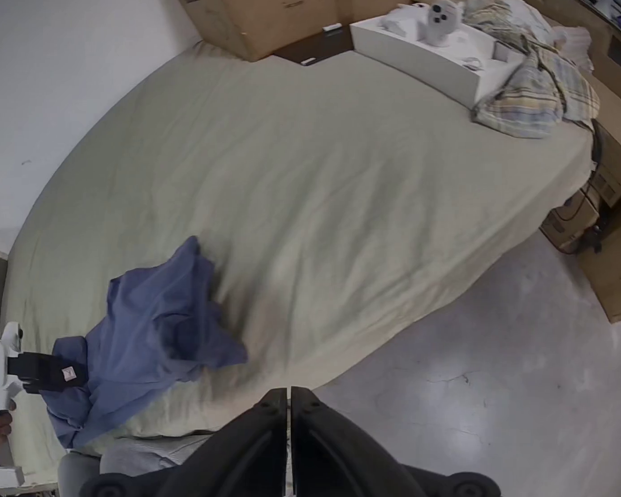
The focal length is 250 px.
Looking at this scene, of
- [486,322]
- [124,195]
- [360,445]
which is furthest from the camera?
[486,322]

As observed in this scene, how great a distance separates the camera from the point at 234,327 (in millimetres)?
246

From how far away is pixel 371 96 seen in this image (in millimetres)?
349

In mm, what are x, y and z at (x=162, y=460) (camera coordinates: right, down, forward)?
(-194, 275, 215)

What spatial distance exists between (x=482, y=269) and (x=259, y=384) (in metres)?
0.335

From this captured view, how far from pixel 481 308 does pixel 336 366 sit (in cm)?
56.3

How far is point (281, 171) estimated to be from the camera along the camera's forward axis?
1.045 ft

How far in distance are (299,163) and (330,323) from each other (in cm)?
20.2

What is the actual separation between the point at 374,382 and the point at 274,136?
60.4 cm

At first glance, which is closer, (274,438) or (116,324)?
(274,438)

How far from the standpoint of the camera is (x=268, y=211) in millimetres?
296

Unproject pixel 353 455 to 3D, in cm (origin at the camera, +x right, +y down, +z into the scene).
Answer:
(1.4, 5.7, 5.4)

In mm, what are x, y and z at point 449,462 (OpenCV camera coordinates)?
(392, 541, 446)

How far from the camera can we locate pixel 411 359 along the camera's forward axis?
0.592 m

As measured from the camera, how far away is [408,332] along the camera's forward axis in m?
0.622

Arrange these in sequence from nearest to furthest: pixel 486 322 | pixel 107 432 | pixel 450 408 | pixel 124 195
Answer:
pixel 107 432 < pixel 124 195 < pixel 450 408 < pixel 486 322

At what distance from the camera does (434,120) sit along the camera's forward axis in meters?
0.306

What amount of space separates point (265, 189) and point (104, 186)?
0.438 meters

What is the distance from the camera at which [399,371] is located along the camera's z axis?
587mm

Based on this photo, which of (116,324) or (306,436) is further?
(116,324)

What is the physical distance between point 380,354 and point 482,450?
42.4 cm

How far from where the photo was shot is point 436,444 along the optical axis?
47.9 cm

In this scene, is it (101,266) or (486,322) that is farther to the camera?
(486,322)
